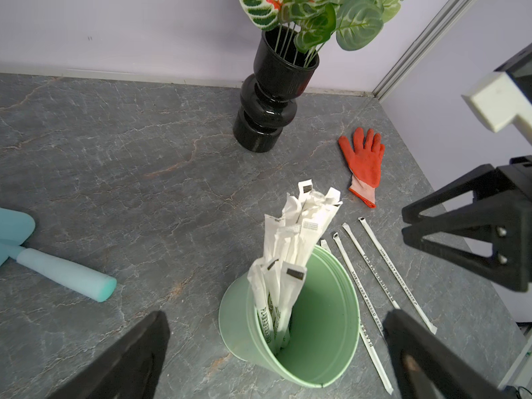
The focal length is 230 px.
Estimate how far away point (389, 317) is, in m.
0.09
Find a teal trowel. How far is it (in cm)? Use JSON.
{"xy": [17, 247], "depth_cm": 25.0}
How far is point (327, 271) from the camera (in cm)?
20.6
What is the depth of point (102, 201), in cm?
31.0
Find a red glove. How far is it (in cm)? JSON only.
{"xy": [365, 164], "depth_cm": 54.4}
